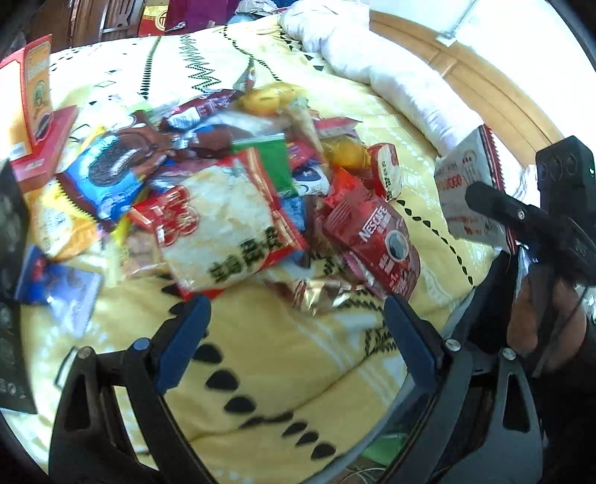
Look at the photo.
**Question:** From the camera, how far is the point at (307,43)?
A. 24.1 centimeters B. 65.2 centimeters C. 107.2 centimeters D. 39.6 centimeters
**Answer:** B

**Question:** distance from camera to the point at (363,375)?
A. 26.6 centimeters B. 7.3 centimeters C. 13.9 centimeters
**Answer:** C

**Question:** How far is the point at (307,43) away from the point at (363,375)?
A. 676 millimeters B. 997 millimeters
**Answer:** B

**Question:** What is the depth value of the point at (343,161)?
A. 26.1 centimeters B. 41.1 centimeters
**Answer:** A

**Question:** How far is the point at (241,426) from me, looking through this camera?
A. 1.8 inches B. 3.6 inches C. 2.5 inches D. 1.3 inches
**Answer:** B

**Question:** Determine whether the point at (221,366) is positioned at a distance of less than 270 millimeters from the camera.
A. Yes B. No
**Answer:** A

